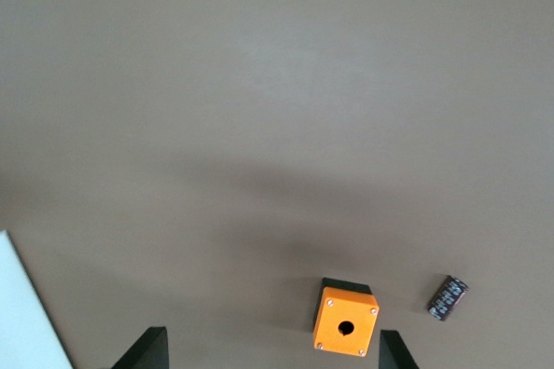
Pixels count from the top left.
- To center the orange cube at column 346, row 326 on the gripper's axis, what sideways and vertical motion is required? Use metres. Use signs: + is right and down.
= (0.076, 0.140)
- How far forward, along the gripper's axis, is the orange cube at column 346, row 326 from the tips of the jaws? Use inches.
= 12.3
